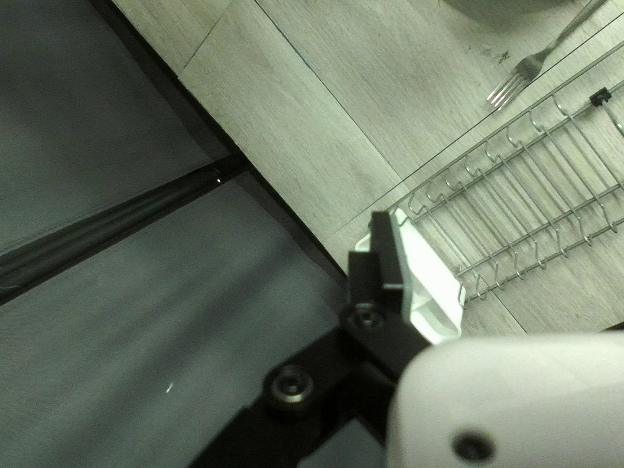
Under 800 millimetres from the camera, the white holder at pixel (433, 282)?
yes
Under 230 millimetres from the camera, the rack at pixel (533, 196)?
no
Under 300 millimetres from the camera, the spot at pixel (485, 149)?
no
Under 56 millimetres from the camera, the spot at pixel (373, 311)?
no
